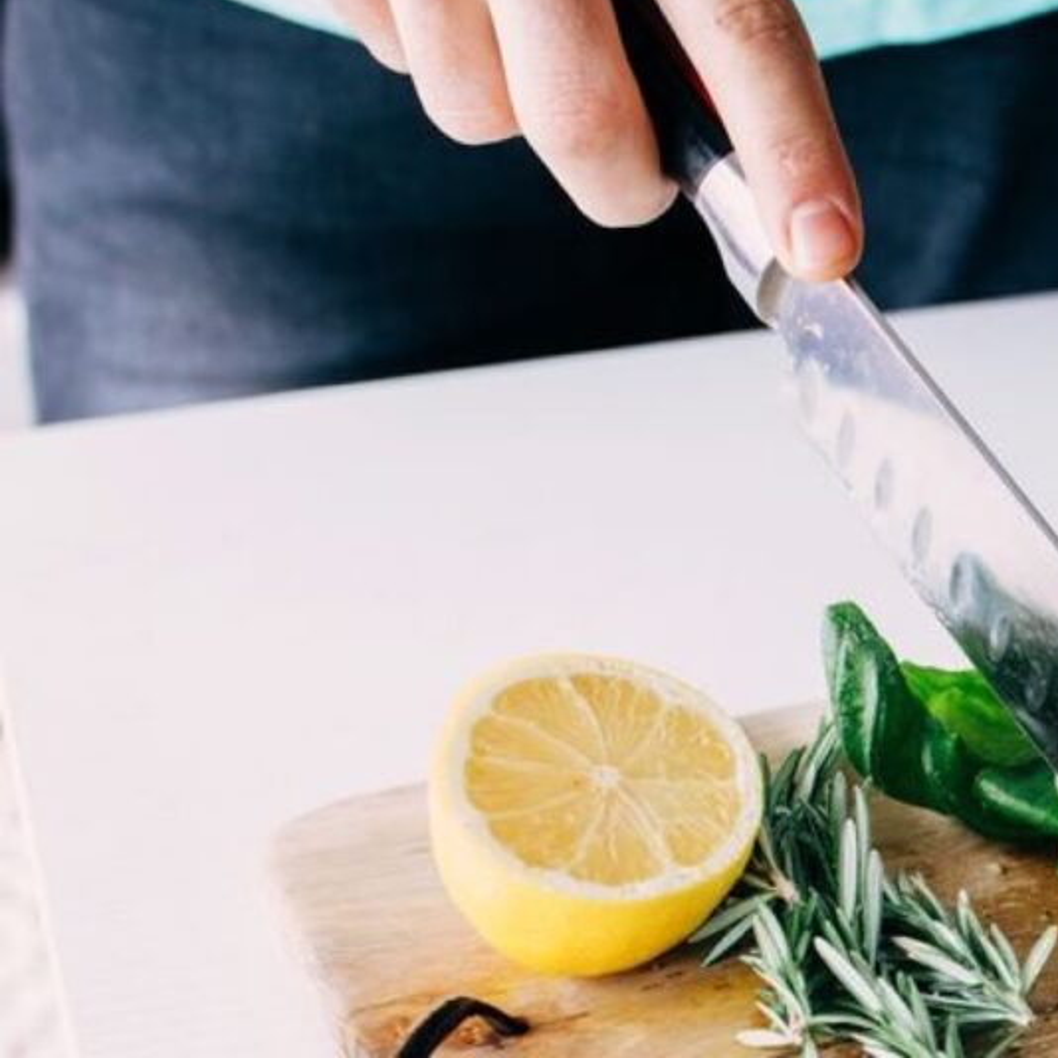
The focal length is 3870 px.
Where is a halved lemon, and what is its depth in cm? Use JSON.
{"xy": [589, 809], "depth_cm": 79.2}
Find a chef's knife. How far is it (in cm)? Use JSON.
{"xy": [973, 539], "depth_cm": 80.1}
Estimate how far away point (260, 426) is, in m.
1.030
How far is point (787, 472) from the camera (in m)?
1.008
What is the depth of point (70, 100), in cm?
113.6
